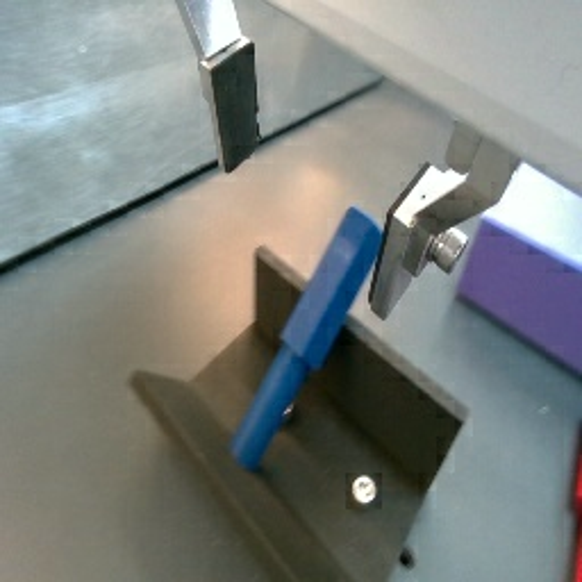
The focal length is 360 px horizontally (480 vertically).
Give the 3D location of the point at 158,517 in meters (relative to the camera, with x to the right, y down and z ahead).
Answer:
(-0.057, 0.077, 0.159)

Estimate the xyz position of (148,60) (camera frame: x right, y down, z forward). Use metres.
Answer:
(-0.124, -0.158, 0.322)

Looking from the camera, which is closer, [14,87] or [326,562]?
[326,562]

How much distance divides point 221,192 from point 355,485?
0.759ft

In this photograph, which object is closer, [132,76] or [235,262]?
[235,262]

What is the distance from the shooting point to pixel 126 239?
10.81 inches

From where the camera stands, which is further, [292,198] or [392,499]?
[292,198]

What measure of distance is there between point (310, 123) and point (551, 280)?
0.966 ft

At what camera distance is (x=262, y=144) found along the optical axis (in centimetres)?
38.9

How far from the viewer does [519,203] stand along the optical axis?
24.1 cm

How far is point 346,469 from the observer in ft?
0.56

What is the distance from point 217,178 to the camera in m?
0.34

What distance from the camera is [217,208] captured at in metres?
0.31

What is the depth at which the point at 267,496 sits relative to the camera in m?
0.15

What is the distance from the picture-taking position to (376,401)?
0.17 m

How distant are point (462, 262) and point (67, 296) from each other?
0.973 ft

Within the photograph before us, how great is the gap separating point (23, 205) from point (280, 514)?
0.24 meters

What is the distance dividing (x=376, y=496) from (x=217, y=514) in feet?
0.24

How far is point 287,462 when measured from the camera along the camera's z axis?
0.17 m

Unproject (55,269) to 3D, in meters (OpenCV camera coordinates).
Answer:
(-0.162, -0.011, 0.249)

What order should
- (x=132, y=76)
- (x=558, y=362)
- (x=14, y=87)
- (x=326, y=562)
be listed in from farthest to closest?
(x=132, y=76), (x=14, y=87), (x=558, y=362), (x=326, y=562)

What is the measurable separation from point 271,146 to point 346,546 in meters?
0.31

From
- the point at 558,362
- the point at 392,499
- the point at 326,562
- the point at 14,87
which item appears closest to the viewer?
the point at 326,562
